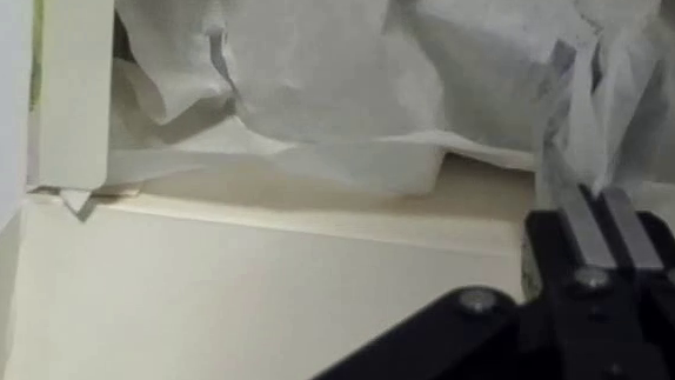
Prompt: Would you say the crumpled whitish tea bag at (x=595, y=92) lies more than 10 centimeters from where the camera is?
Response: yes

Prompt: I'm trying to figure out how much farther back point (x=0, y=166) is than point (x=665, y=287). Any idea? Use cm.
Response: 22.8 centimeters

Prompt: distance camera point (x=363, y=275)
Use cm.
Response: 23.1 centimeters

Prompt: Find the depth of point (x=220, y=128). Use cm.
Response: 25.8 centimeters

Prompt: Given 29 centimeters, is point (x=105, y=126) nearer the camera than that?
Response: yes

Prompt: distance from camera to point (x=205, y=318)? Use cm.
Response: 23.6 centimeters

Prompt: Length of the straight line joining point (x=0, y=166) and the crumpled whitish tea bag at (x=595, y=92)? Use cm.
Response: 26.1 centimeters

